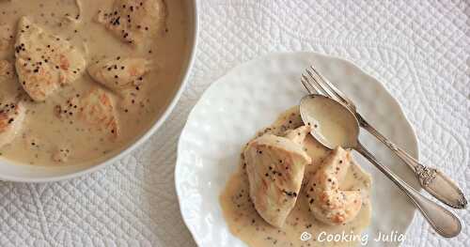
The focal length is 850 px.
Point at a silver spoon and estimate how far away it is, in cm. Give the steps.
Position in the image: (347, 136)
Endpoints: (302, 99), (458, 234)
Size in pixels = √((458 - 302)² + (234 - 99)²) = 206 px
True size ≈ 20.7 cm
Distance = focal length × true size / size in pixels = 850 × 20.7 / 206 = 85.4 cm
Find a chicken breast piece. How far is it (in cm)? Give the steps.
Position in the image: (274, 176)
Endpoints: (274, 225), (275, 135)
Size in pixels = √((275 - 274)² + (225 - 135)²) = 90 px
True size ≈ 8.7 cm
Distance = focal length × true size / size in pixels = 850 × 8.7 / 90 = 82.2 cm
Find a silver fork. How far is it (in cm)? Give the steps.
Position in the image: (419, 169)
Endpoints: (306, 71), (464, 207)
Size in pixels = √((464 - 306)² + (207 - 71)²) = 208 px
True size ≈ 20.4 cm
Distance = focal length × true size / size in pixels = 850 × 20.4 / 208 = 83.4 cm
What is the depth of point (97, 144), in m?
0.820
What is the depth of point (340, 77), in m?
0.867
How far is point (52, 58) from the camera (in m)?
0.816
